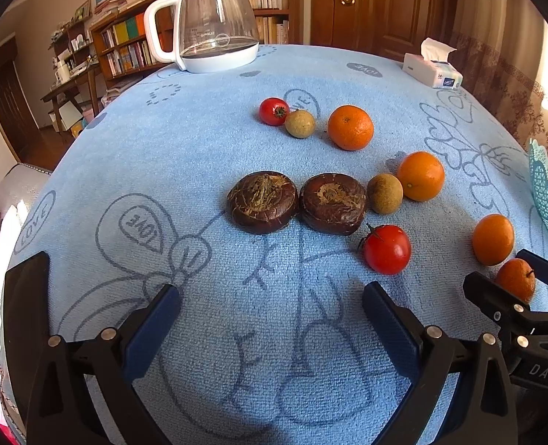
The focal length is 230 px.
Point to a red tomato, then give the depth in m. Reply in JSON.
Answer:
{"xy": [387, 249], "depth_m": 0.107}

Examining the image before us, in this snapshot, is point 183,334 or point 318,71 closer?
point 183,334

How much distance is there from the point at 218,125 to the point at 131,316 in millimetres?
184

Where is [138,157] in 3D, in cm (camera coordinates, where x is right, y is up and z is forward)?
(-12.6, 6.0, 17.8)

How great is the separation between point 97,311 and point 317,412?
13.3cm

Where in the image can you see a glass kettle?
[215,26]

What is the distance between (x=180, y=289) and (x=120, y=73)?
2.058 meters

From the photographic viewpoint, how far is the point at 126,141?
19.3 cm

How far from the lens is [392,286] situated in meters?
0.112

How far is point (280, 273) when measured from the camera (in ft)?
0.391

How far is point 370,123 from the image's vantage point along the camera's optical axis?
0.161 metres

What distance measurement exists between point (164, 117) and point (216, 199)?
0.481 ft

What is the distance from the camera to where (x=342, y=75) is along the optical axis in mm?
287

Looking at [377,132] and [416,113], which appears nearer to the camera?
[377,132]

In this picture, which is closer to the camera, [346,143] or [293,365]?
[293,365]

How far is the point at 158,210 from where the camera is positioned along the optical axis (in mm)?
144

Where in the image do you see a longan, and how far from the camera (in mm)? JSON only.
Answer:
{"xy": [384, 193], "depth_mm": 129}

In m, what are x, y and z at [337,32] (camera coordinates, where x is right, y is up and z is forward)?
(0.365, 1.080, 0.916)

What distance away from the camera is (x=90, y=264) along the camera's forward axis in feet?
0.377

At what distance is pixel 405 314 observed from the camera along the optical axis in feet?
0.249
